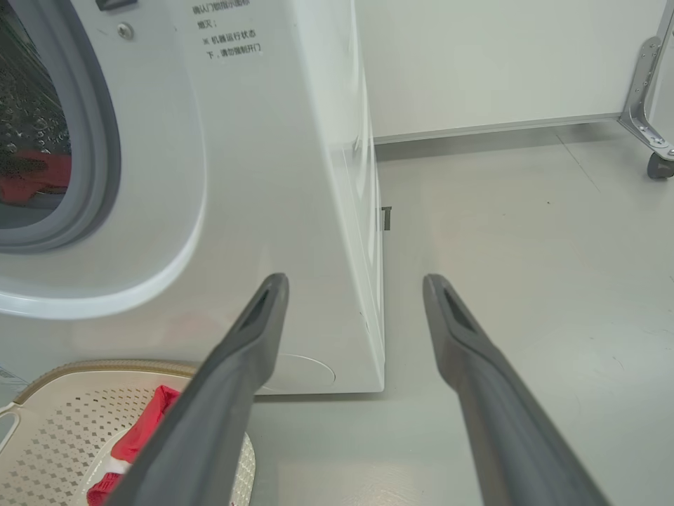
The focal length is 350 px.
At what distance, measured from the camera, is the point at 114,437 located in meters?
0.455

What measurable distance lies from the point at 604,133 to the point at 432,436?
0.850 m

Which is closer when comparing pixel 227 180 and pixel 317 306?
pixel 227 180

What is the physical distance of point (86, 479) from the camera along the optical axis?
419 millimetres

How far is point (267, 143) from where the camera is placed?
8.67 inches

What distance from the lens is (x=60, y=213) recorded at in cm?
28.5

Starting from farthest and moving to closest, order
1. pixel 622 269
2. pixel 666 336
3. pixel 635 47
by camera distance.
pixel 635 47
pixel 622 269
pixel 666 336

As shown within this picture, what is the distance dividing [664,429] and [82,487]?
0.705m

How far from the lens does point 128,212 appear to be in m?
0.282

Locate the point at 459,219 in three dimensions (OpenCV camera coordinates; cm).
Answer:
(24.6, -6.8, 69.9)

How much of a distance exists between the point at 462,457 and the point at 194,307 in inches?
13.27

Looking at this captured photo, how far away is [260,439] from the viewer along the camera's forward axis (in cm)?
44.1

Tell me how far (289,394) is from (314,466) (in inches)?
4.20

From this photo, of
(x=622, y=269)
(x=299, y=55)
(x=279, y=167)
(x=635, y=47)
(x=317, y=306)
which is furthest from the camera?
(x=635, y=47)

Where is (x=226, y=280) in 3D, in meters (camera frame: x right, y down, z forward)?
(-0.097, 0.023, 0.302)

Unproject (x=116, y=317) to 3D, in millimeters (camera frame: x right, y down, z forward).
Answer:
(-224, 65, 345)

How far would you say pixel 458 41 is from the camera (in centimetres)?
68.9

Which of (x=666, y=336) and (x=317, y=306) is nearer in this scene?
(x=317, y=306)

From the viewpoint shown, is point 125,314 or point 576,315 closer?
point 125,314

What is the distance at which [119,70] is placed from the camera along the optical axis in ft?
0.700

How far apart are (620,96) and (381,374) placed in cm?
79.3

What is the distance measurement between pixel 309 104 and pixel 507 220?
0.577m

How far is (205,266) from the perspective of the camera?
0.958 ft
